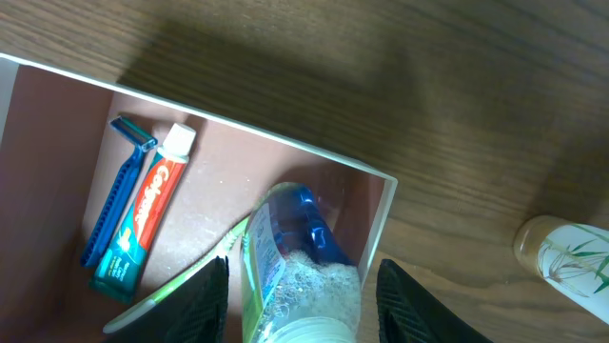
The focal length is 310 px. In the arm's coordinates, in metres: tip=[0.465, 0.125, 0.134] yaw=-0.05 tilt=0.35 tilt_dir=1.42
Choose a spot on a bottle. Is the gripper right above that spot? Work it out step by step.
Bottle: at (561, 247)
Spot straight below the gripper: (295, 200)
Error right in the image ≈ 0.177 m
Error up in the image ≈ -0.024 m
Image right, in the arm's axes = (cos(yaw), sin(yaw)) = (cos(-0.05), sin(-0.05)) = (0.999, -0.050)
Image up, in the arm's axes = (-sin(yaw), cos(yaw)) = (0.050, 0.999)
Move = error right × image right + error up × image up = 0.177 × (0.999, -0.050) + (-0.024) × (0.050, 0.999) = (0.176, -0.033) m
Goal = tip + move = (0.465, 0.125) + (0.176, -0.033) = (0.641, 0.092) m
Distance to move = √(0.176² + (-0.033)²) = 0.179 m
Lined up (within 0.02 m)? 0.179 ≥ 0.02, so no
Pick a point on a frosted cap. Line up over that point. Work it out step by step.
Frosted cap: at (178, 141)
Spot straight below the gripper: (295, 200)
Error right in the image ≈ -0.081 m
Error up in the image ≈ 0.044 m
Image right, in the arm's axes = (cos(yaw), sin(yaw)) = (cos(-0.05), sin(-0.05)) = (0.999, -0.050)
Image up, in the arm's axes = (-sin(yaw), cos(yaw)) = (0.050, 0.999)
Move = error right × image right + error up × image up = -0.081 × (0.999, -0.050) + 0.044 × (0.050, 0.999) = (-0.079, 0.048) m
Goal = tip + move = (0.465, 0.125) + (-0.079, 0.048) = (0.386, 0.173) m
Distance to move = √((-0.079)² + 0.048²) = 0.092 m
Already lined up (within 0.02 m)? 0.092 ≥ 0.02, so no
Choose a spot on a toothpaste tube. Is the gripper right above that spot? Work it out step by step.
Toothpaste tube: at (119, 268)
Spot straight below the gripper: (295, 200)
Error right in the image ≈ -0.131 m
Error up in the image ≈ -0.050 m
Image right, in the arm's axes = (cos(yaw), sin(yaw)) = (cos(-0.05), sin(-0.05)) = (0.999, -0.050)
Image up, in the arm's axes = (-sin(yaw), cos(yaw)) = (0.050, 0.999)
Move = error right × image right + error up × image up = -0.131 × (0.999, -0.050) + (-0.050) × (0.050, 0.999) = (-0.133, -0.043) m
Goal = tip + move = (0.465, 0.125) + (-0.133, -0.043) = (0.332, 0.082) m
Distance to move = √((-0.133)² + (-0.043)²) = 0.140 m
Lined up (within 0.02 m)? 0.140 ≥ 0.02, so no
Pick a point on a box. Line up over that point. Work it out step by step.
Box: at (64, 153)
Spot straight below the gripper: (295, 200)
Error right in the image ≈ -0.146 m
Error up in the image ≈ 0.036 m
Image right, in the arm's axes = (cos(yaw), sin(yaw)) = (cos(-0.05), sin(-0.05)) = (0.999, -0.050)
Image up, in the arm's axes = (-sin(yaw), cos(yaw)) = (0.050, 0.999)
Move = error right × image right + error up × image up = -0.146 × (0.999, -0.050) + 0.036 × (0.050, 0.999) = (-0.144, 0.043) m
Goal = tip + move = (0.465, 0.125) + (-0.144, 0.043) = (0.321, 0.168) m
Distance to move = √((-0.144)² + 0.043²) = 0.150 m
Already lined up (within 0.02 m)? 0.150 ≥ 0.02, so no
